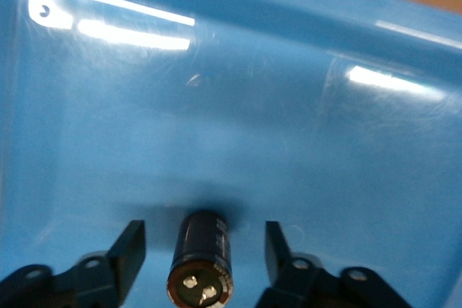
Which is closer to the gripper's fingertips, the capacitor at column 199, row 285 or the blue tray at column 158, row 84? -> The capacitor.
